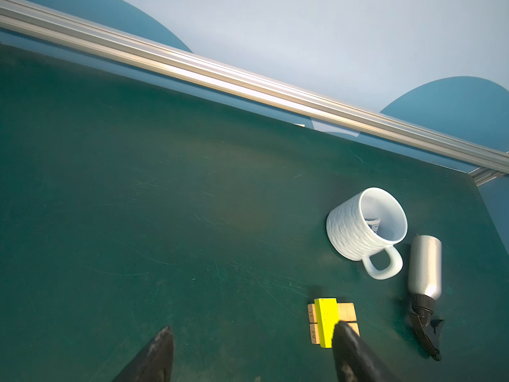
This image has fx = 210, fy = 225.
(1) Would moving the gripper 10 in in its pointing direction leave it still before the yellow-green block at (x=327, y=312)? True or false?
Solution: false
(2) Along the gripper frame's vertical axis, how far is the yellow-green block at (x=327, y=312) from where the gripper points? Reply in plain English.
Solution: For the arm to point straight at the yellow-green block at (x=327, y=312), its up/down shift in the end effector's frame is 0.174 m down.
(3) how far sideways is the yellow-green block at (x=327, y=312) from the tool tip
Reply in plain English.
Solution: The sideways correction needed to align the end effector with the yellow-green block at (x=327, y=312) is 0.111 m right.
